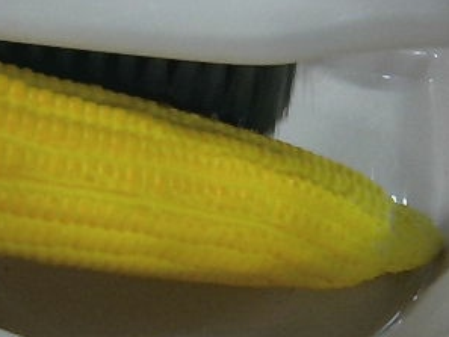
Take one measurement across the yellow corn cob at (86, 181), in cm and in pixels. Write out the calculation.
True size ≈ 4.4 cm
Opposite edges: (74, 265), (100, 89)
Size in pixels = √((100 - 74)² + (265 - 89)²) = 178 px
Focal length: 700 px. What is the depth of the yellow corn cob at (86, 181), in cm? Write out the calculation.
Distance from the camera = focal length · true size / size in pixels = 700 · 4.4 / 178 = 17.3 cm
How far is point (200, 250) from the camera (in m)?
0.177
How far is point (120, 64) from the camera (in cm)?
18.0
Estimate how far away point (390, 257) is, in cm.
20.9
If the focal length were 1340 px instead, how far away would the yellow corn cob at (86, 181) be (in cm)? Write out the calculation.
Distance from the camera = focal length · true size / size in pixels = 1340 · 4.4 / 178 = 33.1 cm
